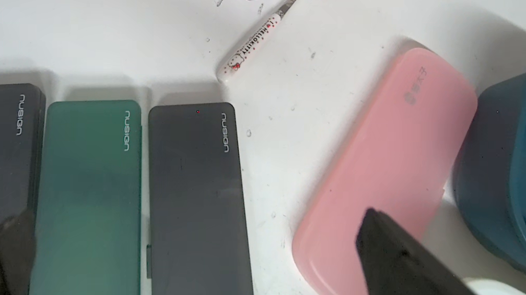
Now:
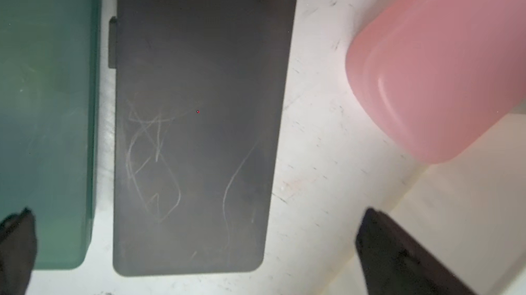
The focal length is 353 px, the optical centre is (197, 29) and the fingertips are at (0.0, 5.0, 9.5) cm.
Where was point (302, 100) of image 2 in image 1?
[272, 291]
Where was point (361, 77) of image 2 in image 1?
[301, 263]
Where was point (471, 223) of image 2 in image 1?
out of view
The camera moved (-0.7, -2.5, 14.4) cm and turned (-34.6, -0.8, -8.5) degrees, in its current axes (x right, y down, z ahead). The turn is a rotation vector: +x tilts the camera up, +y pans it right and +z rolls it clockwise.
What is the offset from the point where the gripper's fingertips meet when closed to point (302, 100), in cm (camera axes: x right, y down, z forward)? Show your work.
In image 1: (272, 291)
Lens distortion: small, but non-square pixels can throw off triangulation
Depth ≈ 17.4 cm
Right of the camera ≈ 5.2 cm
Down from the camera ≈ 3.3 cm
From the fingertips = (right, down, depth) - fingertips = (5.2, 3.3, 17.4) - (0.0, 5.0, 9.5) = (5.2, -1.7, 7.9) cm
Between the fingers? no
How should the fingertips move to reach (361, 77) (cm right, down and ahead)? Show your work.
In image 1: (301, 263)
Lens distortion: small
With the camera's turn undone = (301, 263) rotated by (34.6, 0.8, 8.5) degrees = (273, 34)
Disparity in x = 273 - 361 = -88 px
Pixels from centre = 273 - 197 = 76 px
Depth = (focal length · move right - pixels from centre · move ahead) / disparity = (353 · (-0.7) - 76 · 14.4) / (-88) = (-247.1 - 1094.4) / (-88) = -1341.5 / (-88) = 15.2 cm
Right of the camera ≈ 7.1 cm
Down from the camera ≈ 1.9 cm
From the fingertips = (right, down, depth) - fingertips = (7.1, 1.9, 15.2) - (0.0, 5.0, 9.5) = (7.1, -3.1, 5.7) cm
Between the fingers? no
